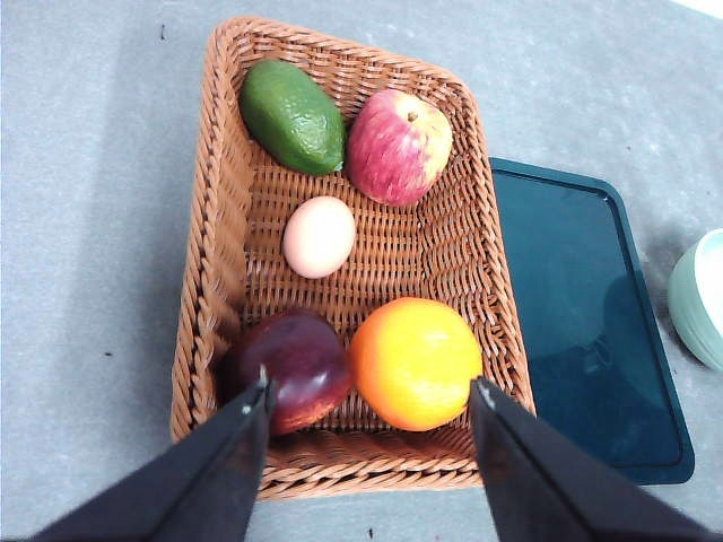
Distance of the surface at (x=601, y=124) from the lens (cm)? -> 54.8
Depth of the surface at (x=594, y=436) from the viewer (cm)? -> 38.0
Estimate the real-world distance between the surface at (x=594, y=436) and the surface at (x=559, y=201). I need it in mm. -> 207
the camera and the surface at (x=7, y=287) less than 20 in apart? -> Yes
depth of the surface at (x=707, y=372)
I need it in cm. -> 45.5
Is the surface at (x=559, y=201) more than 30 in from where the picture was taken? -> No
